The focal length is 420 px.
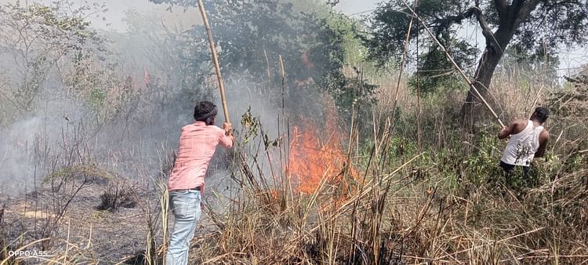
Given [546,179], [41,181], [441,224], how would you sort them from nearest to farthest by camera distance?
[441,224], [546,179], [41,181]

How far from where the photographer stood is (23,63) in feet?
27.6

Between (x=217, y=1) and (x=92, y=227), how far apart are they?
550 centimetres

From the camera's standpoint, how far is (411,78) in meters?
9.16

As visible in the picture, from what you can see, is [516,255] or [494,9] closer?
[516,255]

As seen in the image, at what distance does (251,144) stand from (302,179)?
64 cm

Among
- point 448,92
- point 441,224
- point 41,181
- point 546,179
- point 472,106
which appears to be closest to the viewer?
point 441,224

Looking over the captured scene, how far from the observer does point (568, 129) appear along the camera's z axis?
217 inches

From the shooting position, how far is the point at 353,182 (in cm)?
350

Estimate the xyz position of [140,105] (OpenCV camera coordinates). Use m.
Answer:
(-3.33, -0.59, 9.18)

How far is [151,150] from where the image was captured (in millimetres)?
8039

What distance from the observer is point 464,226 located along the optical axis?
3.52 m

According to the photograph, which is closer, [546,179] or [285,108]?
[546,179]

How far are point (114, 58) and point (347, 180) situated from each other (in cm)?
1021

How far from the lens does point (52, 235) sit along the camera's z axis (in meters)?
4.03

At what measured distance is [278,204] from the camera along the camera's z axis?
3.66 metres

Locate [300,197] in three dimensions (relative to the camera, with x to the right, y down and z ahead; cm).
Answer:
(6, 54, 349)

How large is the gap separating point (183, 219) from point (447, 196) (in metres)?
2.28

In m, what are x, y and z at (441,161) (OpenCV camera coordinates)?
(1.70, 0.34, 4.84)

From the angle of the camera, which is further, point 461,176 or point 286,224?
point 461,176

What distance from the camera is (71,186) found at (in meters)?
6.16

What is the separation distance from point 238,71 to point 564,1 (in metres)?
6.76

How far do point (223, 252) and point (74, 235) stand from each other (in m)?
1.80
